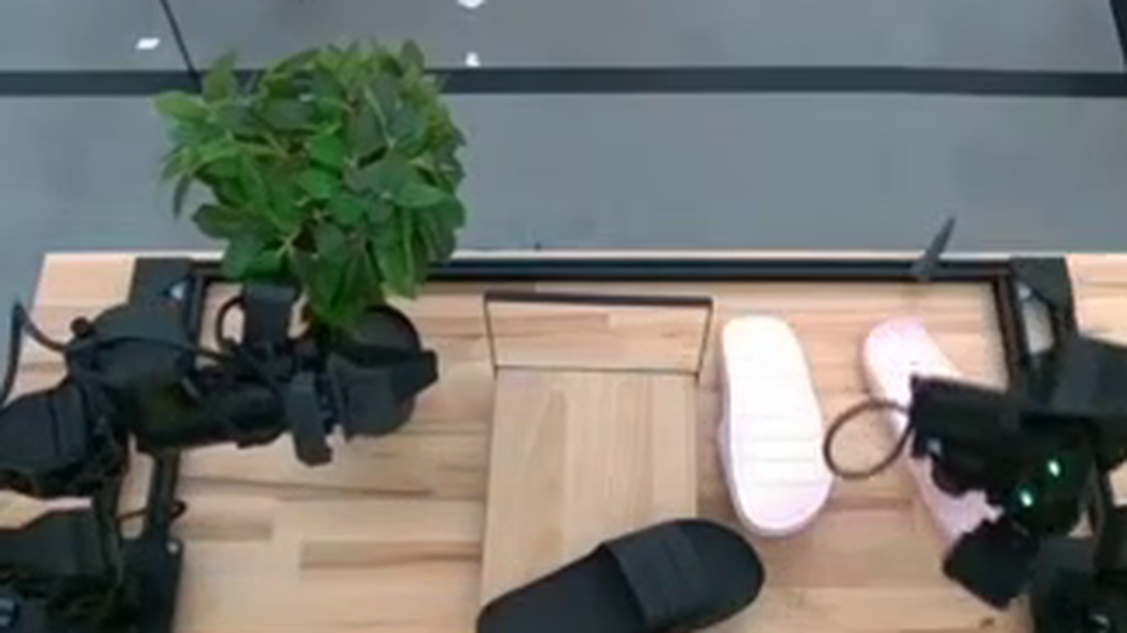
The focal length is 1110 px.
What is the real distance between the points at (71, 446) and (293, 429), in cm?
16.3
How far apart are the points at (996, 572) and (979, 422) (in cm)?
13.1
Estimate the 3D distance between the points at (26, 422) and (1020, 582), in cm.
73.7
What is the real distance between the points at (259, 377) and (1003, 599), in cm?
58.3
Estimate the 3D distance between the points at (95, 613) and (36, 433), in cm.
25.1
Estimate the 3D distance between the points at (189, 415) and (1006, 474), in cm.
60.7
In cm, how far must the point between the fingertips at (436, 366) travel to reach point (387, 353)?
4.1
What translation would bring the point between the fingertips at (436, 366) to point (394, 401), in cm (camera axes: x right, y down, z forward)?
-2.5, 2.6, -2.8
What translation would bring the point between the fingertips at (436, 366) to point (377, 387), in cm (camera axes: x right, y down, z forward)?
-3.6, 1.6, -3.4
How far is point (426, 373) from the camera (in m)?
0.78
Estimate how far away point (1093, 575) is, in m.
0.92
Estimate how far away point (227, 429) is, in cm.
76.6
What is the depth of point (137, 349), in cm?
68.8
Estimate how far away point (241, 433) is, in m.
0.77
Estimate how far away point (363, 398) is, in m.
0.77
